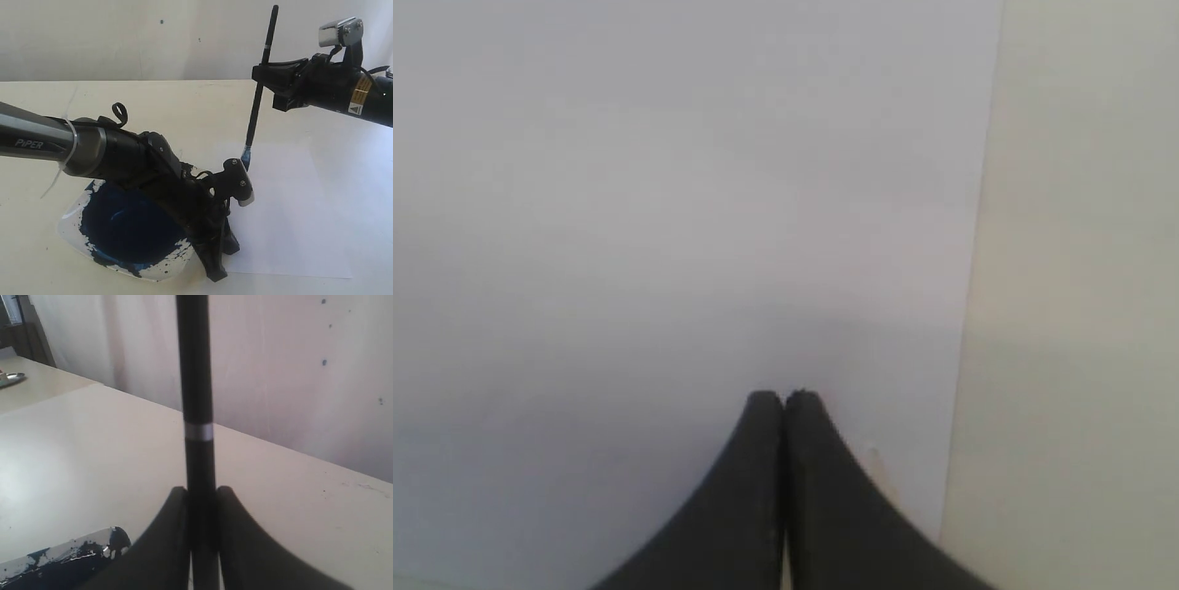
> what depth is point x=626, y=388 at
0.139 m
> What's the depth to the table seen at x=1091, y=311?
0.150 m
> Give the depth of point x=958, y=526 relative to the camera.
0.139 m
> depth of point x=1151, y=360
0.149 m
